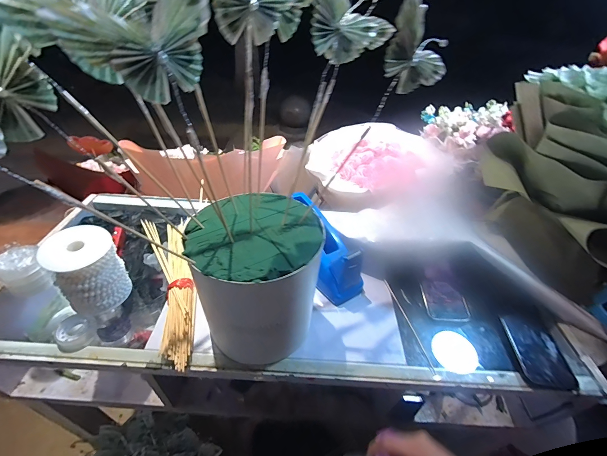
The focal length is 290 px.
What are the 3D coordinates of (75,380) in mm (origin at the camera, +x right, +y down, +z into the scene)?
(-431, 289, 544)

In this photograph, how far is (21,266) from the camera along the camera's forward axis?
0.452m

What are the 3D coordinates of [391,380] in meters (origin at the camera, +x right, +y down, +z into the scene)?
(0.129, 0.222, 0.421)

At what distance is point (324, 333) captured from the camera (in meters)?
0.467

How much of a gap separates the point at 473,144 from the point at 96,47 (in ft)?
4.634

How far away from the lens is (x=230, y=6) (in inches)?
9.33

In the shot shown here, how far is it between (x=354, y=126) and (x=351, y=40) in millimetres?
888

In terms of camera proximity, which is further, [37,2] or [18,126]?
[18,126]

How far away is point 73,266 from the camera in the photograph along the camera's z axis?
1.317 ft

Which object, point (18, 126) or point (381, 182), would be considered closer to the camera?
point (18, 126)

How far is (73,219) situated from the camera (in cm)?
61.9

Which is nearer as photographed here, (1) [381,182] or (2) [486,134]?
(1) [381,182]

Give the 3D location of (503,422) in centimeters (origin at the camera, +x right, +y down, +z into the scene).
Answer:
(37.4, 36.4, 53.8)

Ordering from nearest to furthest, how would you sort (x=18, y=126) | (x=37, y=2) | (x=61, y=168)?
1. (x=37, y=2)
2. (x=18, y=126)
3. (x=61, y=168)

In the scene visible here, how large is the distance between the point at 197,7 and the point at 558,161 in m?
0.644

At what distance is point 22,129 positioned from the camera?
225 mm

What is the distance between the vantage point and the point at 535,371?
43.4 centimetres

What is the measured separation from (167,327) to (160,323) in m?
0.027

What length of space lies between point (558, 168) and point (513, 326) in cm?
31.5

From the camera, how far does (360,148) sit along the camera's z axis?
105.6 centimetres

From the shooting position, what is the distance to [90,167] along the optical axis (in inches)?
50.36

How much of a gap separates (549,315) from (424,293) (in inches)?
8.62

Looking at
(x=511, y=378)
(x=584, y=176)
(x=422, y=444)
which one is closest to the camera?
(x=422, y=444)
